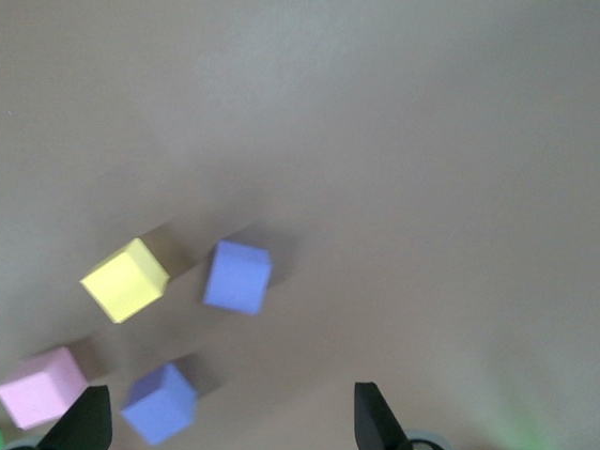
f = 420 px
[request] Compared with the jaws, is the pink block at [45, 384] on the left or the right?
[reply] left
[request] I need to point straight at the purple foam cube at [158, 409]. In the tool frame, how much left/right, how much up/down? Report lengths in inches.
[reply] left 4.2 / down 7.0
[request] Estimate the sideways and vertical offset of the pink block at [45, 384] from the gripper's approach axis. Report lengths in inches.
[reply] left 9.2 / down 5.5
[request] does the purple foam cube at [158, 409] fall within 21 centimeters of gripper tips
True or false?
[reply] false
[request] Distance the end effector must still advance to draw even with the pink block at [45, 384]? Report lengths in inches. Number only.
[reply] 11.7
